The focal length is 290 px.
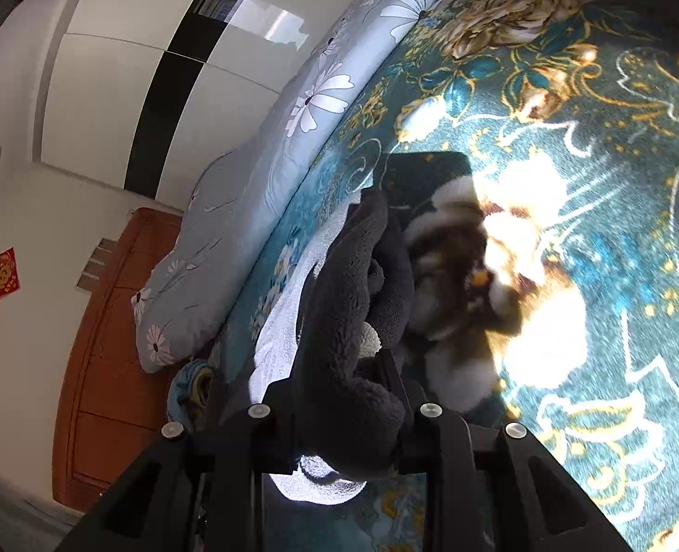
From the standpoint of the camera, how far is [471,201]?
179 millimetres

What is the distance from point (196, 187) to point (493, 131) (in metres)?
1.597

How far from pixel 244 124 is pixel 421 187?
1692 mm

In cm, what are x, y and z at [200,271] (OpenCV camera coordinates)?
(-49.3, -1.9, 93.0)

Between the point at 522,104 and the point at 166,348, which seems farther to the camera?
the point at 166,348

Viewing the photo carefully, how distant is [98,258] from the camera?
48.94 inches

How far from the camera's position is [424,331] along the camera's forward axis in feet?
0.607

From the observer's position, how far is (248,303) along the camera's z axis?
0.636 metres

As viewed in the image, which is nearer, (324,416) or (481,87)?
(324,416)

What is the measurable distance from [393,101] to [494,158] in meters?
0.221

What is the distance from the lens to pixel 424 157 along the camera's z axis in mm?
239

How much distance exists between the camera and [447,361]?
16.1 centimetres

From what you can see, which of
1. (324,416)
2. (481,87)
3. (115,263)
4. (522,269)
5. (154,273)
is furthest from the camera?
(115,263)

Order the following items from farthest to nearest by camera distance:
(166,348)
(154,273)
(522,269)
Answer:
(154,273)
(166,348)
(522,269)

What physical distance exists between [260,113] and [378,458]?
1.839 metres

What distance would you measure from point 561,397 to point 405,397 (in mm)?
84

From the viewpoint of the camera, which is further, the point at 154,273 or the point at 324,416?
the point at 154,273

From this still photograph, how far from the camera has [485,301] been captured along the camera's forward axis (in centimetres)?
15.1

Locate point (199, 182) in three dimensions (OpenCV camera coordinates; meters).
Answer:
(-0.791, -0.533, 1.419)

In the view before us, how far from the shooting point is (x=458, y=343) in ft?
0.519

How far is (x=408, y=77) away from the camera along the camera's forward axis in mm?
311

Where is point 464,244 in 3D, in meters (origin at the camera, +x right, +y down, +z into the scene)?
(0.082, -0.021, 0.176)

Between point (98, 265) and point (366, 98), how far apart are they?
166.4 cm
